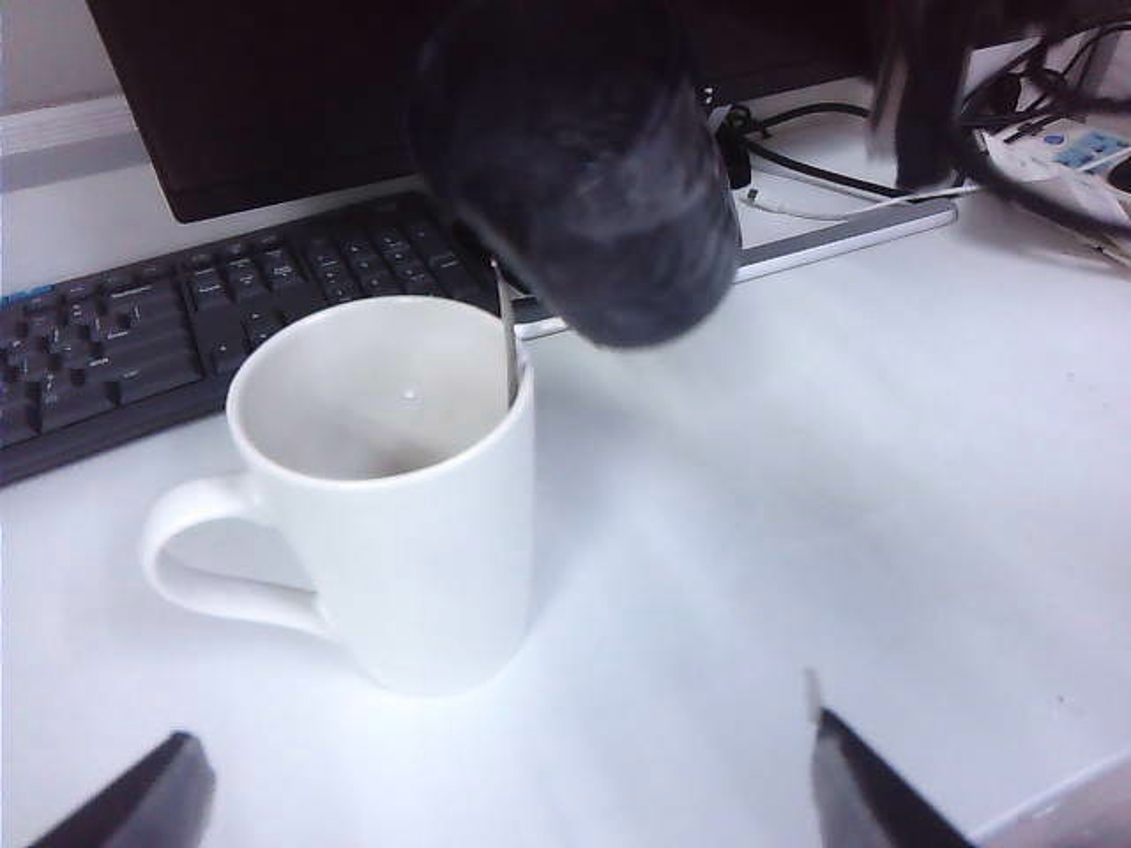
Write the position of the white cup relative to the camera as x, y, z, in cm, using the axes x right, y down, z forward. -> (-7.0, 0.9, 28.9)
